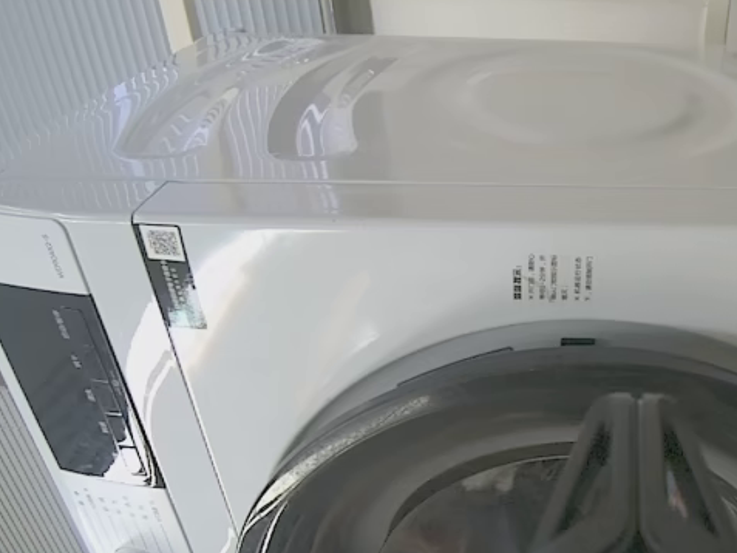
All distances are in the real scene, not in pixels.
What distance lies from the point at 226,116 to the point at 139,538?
29.7 centimetres

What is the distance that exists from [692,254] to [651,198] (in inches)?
1.63

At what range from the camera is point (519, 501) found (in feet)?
1.601

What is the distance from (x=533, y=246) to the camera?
395 mm

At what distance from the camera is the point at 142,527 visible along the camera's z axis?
58.0cm

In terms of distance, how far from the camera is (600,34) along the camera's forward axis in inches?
42.71

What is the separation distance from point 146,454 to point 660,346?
33.4cm

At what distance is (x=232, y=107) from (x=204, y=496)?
26.7 cm

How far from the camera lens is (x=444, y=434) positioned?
425 mm

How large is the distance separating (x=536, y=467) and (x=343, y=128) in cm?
25.6

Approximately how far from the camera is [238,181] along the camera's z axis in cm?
47.0

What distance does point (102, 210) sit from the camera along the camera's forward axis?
457 millimetres

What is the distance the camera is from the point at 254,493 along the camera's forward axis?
52.7cm

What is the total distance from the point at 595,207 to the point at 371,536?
10.50 inches

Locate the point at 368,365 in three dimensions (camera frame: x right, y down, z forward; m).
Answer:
(0.002, 0.052, 0.460)

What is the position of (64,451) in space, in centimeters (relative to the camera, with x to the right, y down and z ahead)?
(-18.8, 11.4, 56.4)

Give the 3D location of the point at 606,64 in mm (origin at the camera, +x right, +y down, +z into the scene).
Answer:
(196, -181, 616)

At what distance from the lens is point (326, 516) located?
0.482 m
